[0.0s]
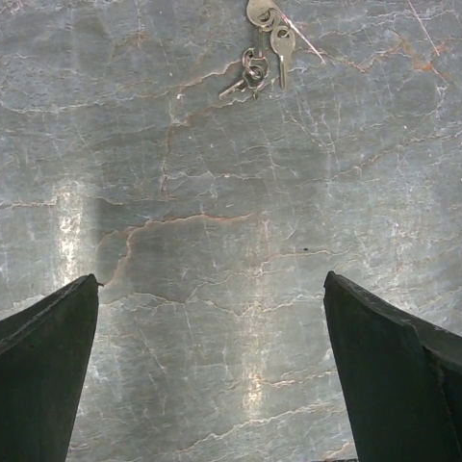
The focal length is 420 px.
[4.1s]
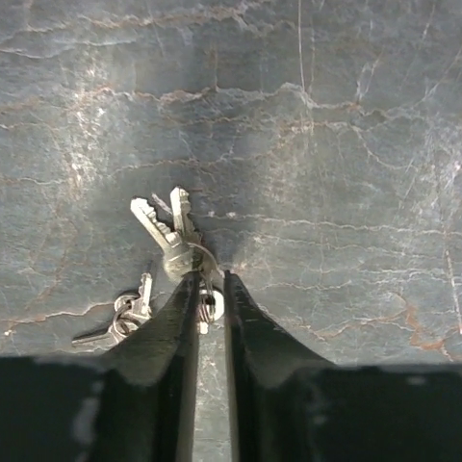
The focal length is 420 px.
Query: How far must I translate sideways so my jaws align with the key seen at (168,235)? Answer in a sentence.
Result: Measured sideways from the fingers, the position of the key seen at (168,235) is 0.6 inches left.
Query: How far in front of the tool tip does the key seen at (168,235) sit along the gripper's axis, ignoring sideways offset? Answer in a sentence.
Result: The forward offset of the key seen at (168,235) from the gripper's fingertips along the approach axis is 0.5 inches.
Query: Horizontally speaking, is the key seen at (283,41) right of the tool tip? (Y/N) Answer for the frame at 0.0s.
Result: Y
